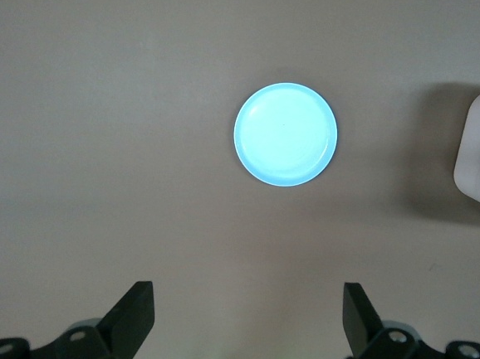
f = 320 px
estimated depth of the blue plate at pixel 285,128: 59.1 centimeters
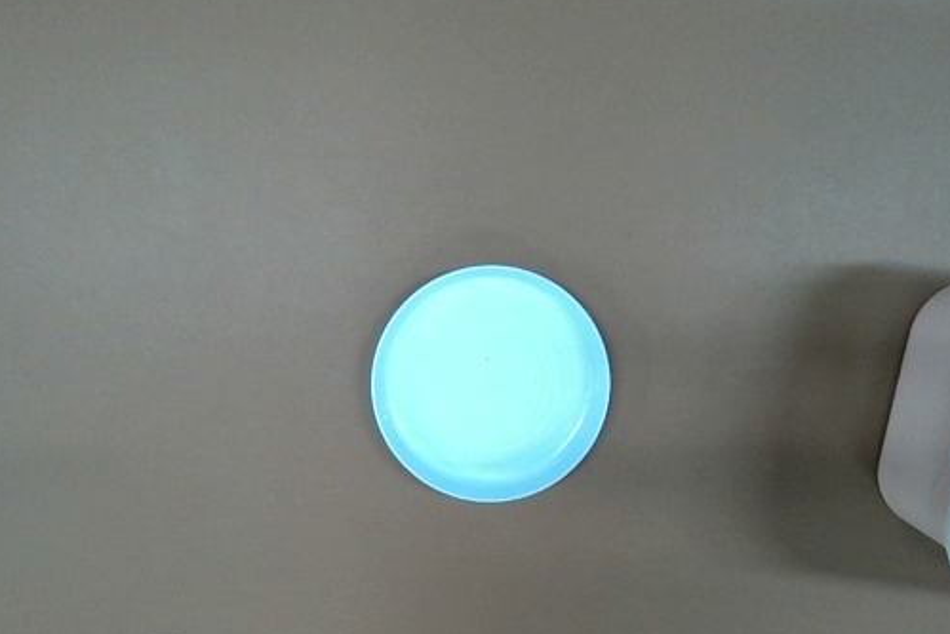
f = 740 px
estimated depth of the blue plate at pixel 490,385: 58.9 centimeters
